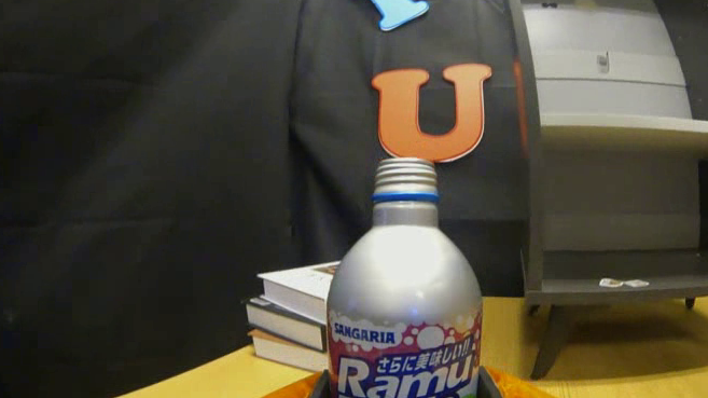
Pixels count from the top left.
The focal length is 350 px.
Can you tell if the point at (294, 98) is more than 88 inches away from the camera? Answer: no
Can you tell if the silver bottle near (403, 338) is more than 2 inches away from the camera? Answer: yes
Can you tell if the point at (370, 324) is more than 7 inches away from the camera? Answer: no
Can you tell if the point at (250, 151) is more than 47 inches away from the camera? Answer: no
Can you tell if the point at (455, 242) is more than 12 inches away from the camera? Answer: yes
